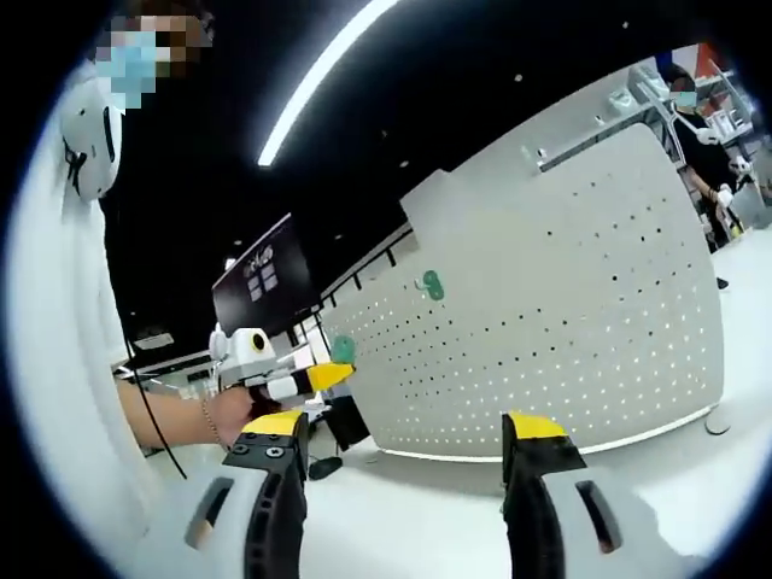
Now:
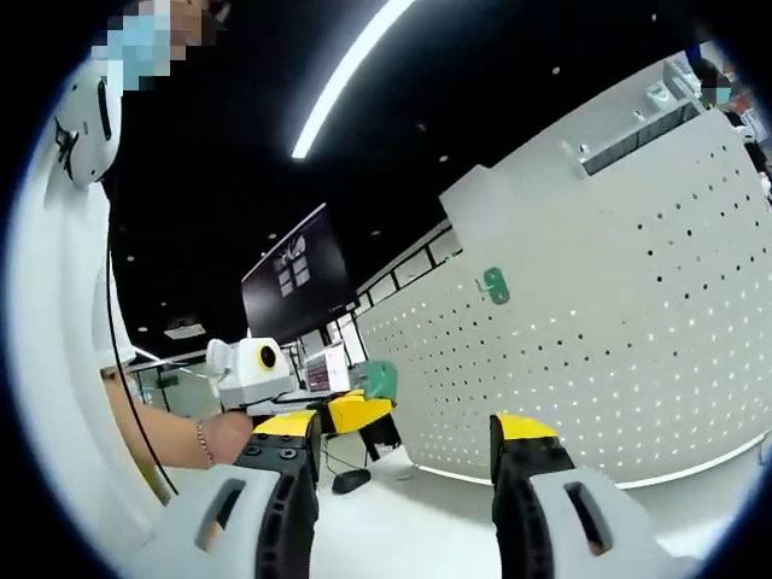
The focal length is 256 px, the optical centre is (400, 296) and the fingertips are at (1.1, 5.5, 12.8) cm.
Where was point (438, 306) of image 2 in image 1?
[395, 305]
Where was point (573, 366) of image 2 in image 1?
[523, 360]
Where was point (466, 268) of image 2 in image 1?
[418, 268]
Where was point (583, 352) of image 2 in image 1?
[531, 348]
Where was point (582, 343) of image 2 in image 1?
[529, 340]
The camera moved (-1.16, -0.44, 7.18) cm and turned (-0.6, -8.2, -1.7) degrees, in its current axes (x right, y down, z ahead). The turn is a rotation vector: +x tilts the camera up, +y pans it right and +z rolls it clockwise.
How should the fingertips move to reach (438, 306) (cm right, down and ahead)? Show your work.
Match in image 1: (395, 305)
Lens distortion: small
Without the rotation = (395, 305) rotated by (0.6, 8.2, 1.7) degrees = (432, 303)
Shift in x = 432 - 438 = -6 px, too small to triangulate
Depth by eye ~ 36.7 cm
Right of the camera = (x - centre x) * depth / focal length = (438 - 400) * 36.7 / 256 = 5.4 cm
Down from the camera = (y - centre y) * depth / focal length = (306 - 296) * 36.7 / 256 = 1.4 cm
Offset = (right, down, depth) - fingertips = (5.4, 1.4, 36.7) - (1.1, 5.5, 12.8) = (4.3, -4.1, 23.9) cm
Is that point where the fingertips would close? no
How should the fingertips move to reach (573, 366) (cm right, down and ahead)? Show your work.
Match in image 1: (523, 360)
Lens distortion: too large to triangulate
Depth by eye ~ 22.5 cm
Right of the camera ~ 18.8 cm
Down from the camera ~ 7.6 cm
Offset = (right, down, depth) - fingertips = (18.8, 7.6, 22.5) - (1.1, 5.5, 12.8) = (17.7, 2.1, 9.7) cm
Is that point where the fingertips would close? no
